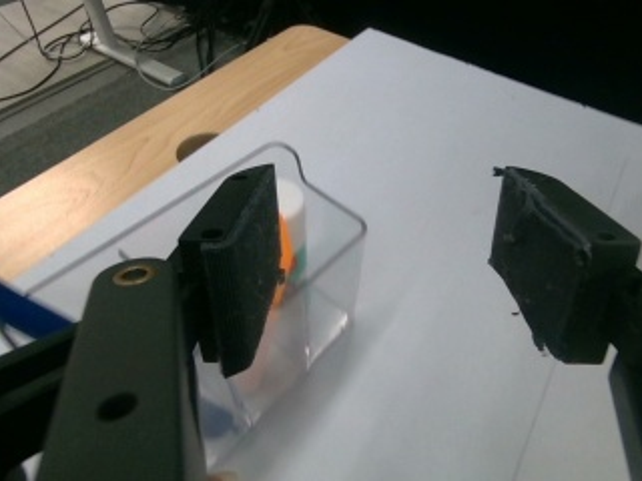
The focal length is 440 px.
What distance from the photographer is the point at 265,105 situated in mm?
394

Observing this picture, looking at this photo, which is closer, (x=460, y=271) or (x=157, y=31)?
(x=460, y=271)

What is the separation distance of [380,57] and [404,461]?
390 millimetres

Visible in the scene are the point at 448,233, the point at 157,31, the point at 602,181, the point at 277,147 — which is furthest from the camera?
the point at 157,31

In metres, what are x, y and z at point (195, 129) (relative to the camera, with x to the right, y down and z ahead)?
(-0.113, -0.102, 0.405)

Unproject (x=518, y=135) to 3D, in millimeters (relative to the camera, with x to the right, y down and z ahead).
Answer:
(177, -94, 373)

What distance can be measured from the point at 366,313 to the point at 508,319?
8.7 centimetres

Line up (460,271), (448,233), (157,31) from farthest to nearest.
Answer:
(157,31) > (448,233) > (460,271)

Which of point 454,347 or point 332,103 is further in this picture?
point 332,103

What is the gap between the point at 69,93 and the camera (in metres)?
1.51

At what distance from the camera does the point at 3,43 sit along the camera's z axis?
167.7 centimetres

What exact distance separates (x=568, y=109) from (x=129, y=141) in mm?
409

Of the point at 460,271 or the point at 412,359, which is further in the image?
the point at 460,271

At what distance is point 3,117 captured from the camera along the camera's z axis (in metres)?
1.42

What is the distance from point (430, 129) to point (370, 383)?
0.776ft

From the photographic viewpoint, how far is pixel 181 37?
1728 mm

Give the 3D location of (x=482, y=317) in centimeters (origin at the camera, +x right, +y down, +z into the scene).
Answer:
(9.9, 4.7, 25.7)

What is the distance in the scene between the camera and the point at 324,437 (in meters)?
0.22

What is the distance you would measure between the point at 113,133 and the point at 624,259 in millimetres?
415

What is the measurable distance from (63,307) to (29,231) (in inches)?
7.81

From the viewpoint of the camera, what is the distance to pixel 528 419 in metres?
0.22

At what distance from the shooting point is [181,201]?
7.30 inches

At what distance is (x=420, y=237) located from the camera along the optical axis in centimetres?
29.8
